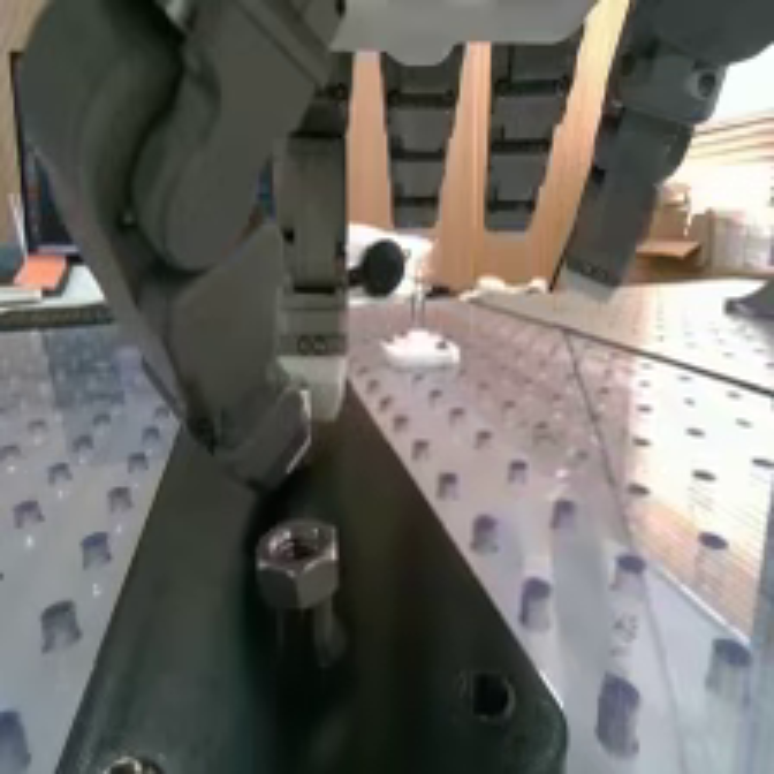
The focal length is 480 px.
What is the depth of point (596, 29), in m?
2.998
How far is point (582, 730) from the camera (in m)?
0.075
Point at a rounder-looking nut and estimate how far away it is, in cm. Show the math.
Location: (295, 561)
Endpoints: (297, 520), (297, 606)
Span in the image = 606 − 520 = 86 px
True span ≈ 1.4 cm
Distance = focal length × true span ÷ span in the image = 480 × 1.4 ÷ 86 = 7.8 cm
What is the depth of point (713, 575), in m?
0.106
